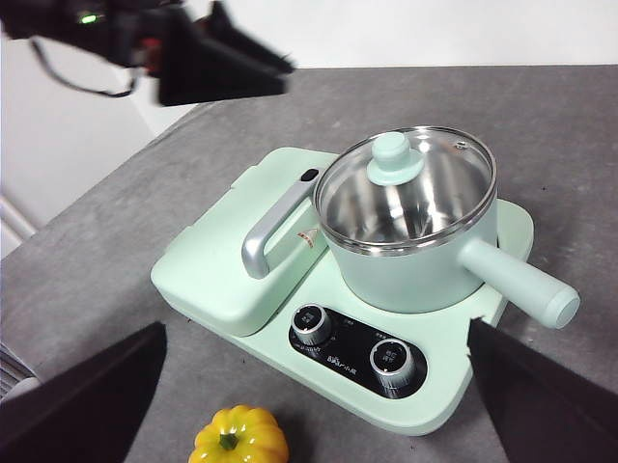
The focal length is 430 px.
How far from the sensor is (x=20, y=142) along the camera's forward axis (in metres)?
1.316

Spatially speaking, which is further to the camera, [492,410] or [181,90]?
[181,90]

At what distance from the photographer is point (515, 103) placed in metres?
0.645

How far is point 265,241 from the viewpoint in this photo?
1.380 ft

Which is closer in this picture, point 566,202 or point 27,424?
point 27,424

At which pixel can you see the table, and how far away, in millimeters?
(599,144), 535 millimeters

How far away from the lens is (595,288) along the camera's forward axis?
1.338 ft

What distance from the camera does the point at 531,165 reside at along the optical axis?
54.6cm

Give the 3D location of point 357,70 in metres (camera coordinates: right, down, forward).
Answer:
(0.084, -0.327, 0.894)

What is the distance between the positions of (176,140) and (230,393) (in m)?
0.634

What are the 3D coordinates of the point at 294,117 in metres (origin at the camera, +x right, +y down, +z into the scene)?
(-0.042, -0.218, 0.837)

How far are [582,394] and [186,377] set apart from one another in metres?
0.463

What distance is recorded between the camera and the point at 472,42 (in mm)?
741

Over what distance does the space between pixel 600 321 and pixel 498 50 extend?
51.2cm

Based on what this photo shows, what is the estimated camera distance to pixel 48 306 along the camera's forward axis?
650 mm

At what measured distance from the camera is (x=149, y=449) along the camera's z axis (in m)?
0.434

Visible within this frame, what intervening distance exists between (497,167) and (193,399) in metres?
0.457
